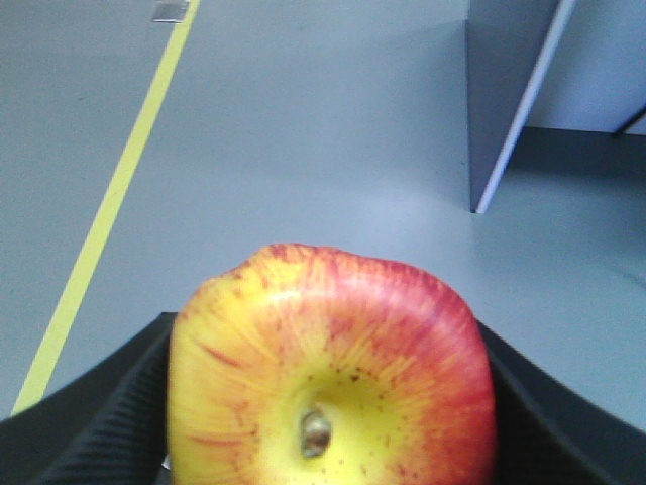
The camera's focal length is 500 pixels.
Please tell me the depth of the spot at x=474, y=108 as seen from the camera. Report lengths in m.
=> 1.46 meters
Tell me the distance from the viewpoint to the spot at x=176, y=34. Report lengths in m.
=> 1.81 meters
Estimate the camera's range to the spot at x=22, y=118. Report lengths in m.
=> 1.62 meters
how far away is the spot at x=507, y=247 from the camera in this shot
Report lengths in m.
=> 1.30 meters
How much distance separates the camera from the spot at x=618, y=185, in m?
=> 1.40 meters
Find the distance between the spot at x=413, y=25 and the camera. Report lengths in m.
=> 1.76 meters
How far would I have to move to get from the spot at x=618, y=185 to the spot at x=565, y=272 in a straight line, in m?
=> 0.34 meters
